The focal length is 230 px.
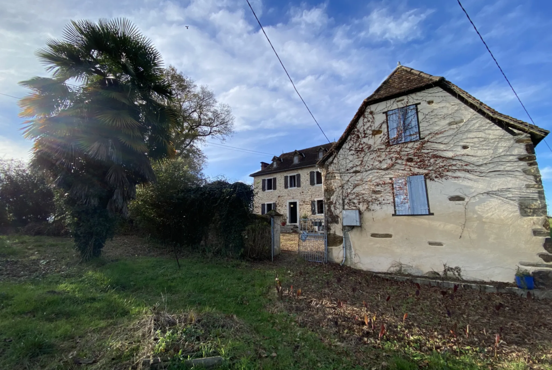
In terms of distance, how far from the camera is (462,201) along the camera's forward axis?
6.18 metres

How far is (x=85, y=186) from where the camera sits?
22.0ft

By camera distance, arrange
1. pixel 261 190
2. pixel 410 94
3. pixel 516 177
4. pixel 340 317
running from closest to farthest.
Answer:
pixel 340 317
pixel 516 177
pixel 410 94
pixel 261 190

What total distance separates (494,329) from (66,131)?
1081 cm

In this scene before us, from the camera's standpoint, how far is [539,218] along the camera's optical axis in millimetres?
5438

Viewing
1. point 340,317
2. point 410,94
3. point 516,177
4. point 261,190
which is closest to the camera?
point 340,317

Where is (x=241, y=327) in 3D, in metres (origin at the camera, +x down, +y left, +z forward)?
(2.21, 0.54, 3.48)

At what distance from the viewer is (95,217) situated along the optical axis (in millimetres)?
6809

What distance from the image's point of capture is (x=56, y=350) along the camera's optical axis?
2.75 metres

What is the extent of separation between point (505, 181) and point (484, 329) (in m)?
4.17

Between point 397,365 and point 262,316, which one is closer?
point 397,365

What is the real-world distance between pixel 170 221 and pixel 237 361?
7.91m

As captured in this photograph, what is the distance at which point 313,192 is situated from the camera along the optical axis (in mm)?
19094

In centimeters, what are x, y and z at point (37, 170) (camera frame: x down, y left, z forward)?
(-44, 709, 670)

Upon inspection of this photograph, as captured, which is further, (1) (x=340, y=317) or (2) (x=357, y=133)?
(2) (x=357, y=133)

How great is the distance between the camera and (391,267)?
22.5 ft

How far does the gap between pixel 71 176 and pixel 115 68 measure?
3575 mm

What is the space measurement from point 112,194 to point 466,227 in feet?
34.3

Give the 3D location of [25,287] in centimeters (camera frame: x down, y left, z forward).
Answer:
(213, 523, 469)

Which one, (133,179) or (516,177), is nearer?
(516,177)

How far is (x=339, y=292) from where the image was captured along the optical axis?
542 centimetres

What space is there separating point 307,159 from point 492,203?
1561 centimetres

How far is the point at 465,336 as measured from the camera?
11.6 ft
